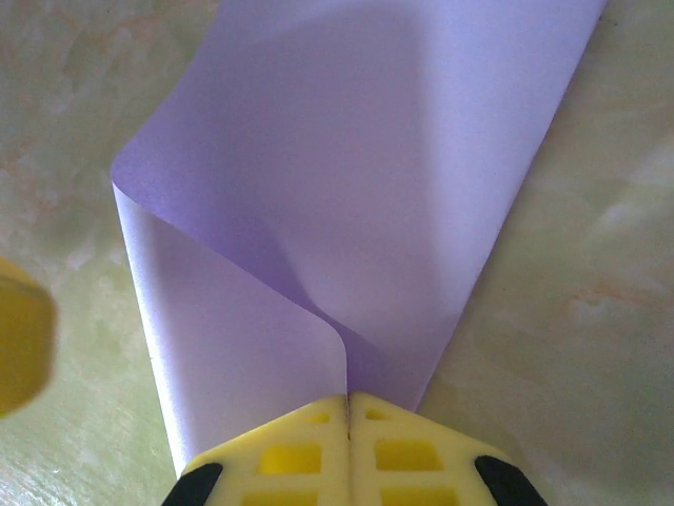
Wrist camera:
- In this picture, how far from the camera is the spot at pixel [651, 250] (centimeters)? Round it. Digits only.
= 8
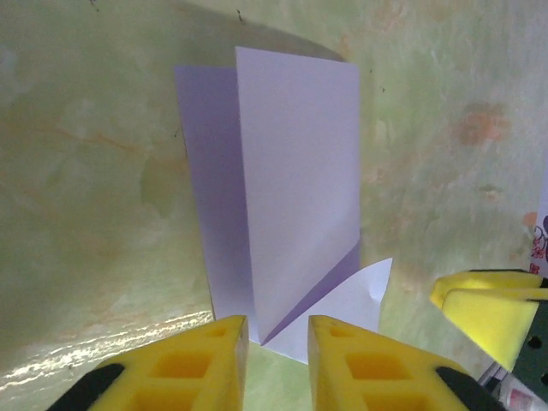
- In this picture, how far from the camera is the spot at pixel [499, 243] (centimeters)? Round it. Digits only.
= 42
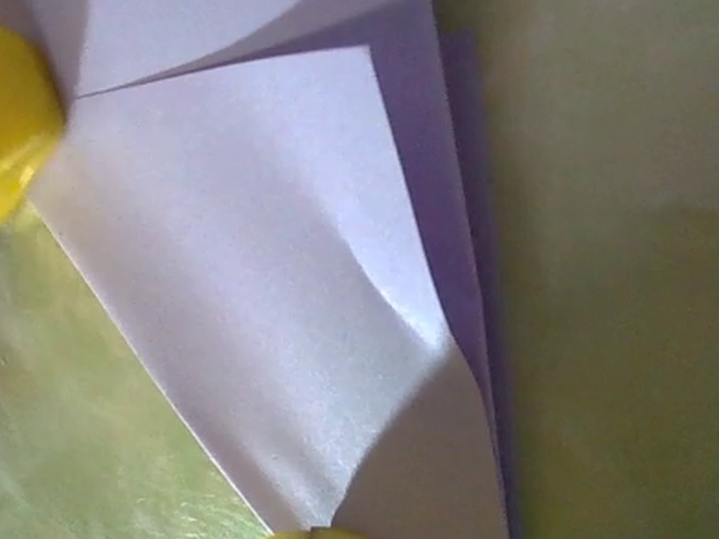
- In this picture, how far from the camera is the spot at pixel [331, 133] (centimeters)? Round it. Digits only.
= 7
